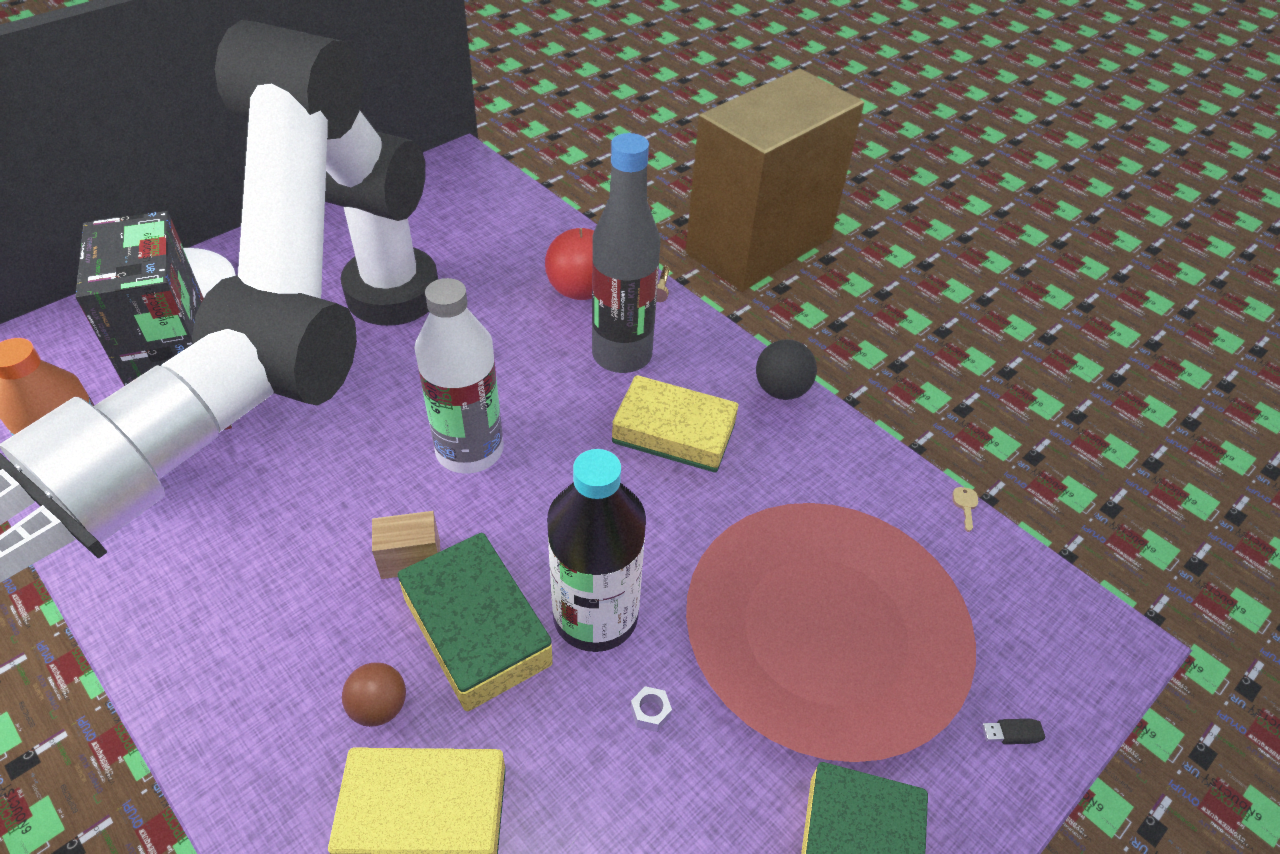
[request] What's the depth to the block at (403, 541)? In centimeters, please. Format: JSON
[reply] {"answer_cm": 69.6}
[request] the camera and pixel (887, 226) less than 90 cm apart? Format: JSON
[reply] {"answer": false}
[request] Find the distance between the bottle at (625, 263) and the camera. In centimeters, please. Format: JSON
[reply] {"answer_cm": 78.2}
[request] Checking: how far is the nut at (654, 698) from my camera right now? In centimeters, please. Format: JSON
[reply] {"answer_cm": 65.6}
